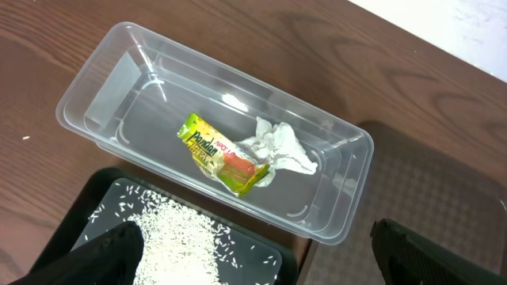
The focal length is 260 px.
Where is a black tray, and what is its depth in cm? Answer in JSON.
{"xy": [67, 238], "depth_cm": 30.4}
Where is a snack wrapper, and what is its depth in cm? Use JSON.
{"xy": [226, 165], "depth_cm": 33.6}
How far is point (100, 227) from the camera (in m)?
0.322
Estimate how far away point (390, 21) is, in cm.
47.0
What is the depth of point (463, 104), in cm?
44.9
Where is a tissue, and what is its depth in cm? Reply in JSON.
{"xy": [273, 146], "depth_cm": 33.9}
